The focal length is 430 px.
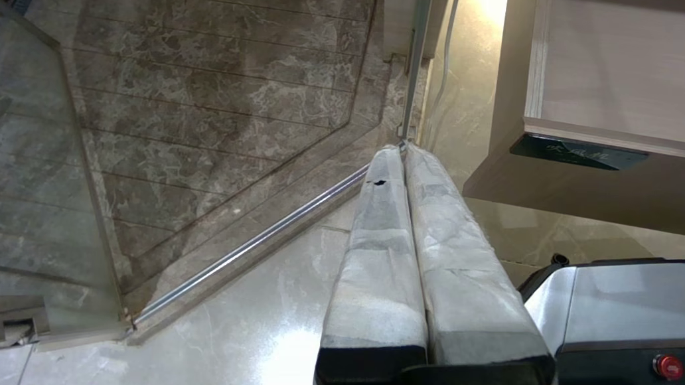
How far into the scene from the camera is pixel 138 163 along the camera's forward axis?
2.337 feet

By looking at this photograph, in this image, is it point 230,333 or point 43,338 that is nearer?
point 43,338

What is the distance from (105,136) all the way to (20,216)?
0.780ft

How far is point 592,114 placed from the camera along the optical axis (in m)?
0.480

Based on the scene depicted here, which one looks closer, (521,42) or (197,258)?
(521,42)

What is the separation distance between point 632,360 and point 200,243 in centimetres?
58.2

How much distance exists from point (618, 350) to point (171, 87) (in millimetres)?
745

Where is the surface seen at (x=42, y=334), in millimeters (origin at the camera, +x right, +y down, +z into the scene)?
(-319, 151, 481)

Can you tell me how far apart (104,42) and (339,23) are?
418 millimetres

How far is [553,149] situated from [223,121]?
0.553m

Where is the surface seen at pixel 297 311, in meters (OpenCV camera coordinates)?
(-0.067, 0.179, 0.662)

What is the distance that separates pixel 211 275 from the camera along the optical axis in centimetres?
66.1

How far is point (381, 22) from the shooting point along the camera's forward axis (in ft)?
2.535

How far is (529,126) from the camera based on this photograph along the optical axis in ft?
0.993

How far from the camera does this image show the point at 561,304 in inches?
17.66

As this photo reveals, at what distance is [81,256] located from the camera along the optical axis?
598 millimetres

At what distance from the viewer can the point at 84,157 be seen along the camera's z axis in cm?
69.4

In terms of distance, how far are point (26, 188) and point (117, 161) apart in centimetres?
17.3

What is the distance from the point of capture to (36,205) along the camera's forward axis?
55.3 cm

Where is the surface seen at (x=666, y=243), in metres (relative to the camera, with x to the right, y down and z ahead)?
(0.525, 0.082, 0.676)

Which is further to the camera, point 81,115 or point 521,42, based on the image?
point 81,115
